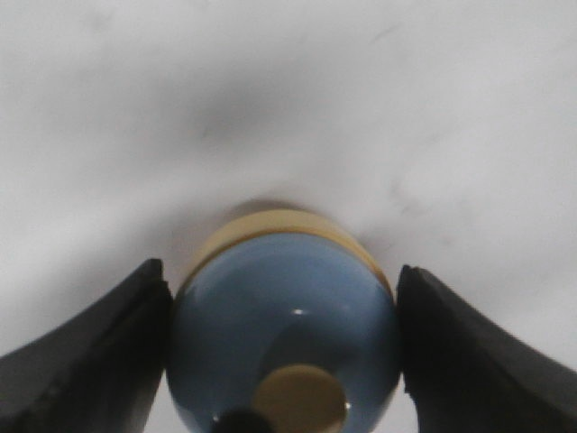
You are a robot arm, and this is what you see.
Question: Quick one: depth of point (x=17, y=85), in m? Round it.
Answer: Looks like 0.13 metres.

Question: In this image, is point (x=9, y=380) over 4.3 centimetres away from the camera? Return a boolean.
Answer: True

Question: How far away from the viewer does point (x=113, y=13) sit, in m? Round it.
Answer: About 0.14 metres from the camera.

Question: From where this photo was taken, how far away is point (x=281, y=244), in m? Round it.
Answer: Somewhere near 0.10 metres.

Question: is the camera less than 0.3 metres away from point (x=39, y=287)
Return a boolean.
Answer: True

